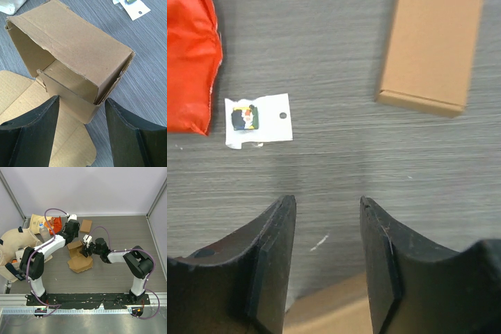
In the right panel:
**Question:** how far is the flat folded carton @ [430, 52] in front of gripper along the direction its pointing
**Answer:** 17.1 centimetres.

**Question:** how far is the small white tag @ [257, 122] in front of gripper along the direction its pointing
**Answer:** 13.4 centimetres.

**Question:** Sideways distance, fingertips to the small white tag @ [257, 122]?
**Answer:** 7.3 centimetres to the left.

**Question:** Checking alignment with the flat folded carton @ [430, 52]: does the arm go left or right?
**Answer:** Right.

